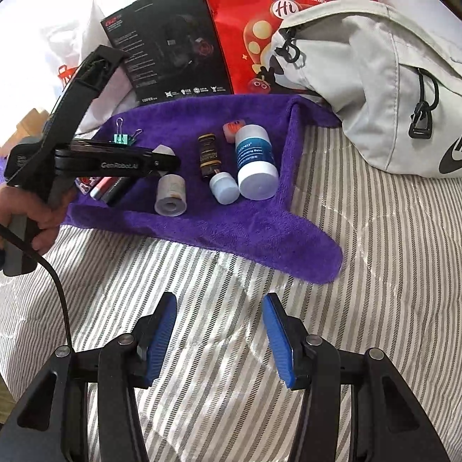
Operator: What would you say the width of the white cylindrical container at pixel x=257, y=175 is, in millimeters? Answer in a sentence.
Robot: In reality, the white cylindrical container at pixel x=257, y=175 is 32 mm wide.
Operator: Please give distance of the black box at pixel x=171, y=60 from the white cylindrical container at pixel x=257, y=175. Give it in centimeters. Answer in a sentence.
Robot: Measured in 3D, the distance from the black box at pixel x=171, y=60 to the white cylindrical container at pixel x=257, y=175 is 30.5 cm.
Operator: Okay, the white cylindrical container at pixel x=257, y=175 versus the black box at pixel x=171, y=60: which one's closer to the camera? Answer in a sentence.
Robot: Of the white cylindrical container at pixel x=257, y=175 and the black box at pixel x=171, y=60, the camera is closer to the white cylindrical container.
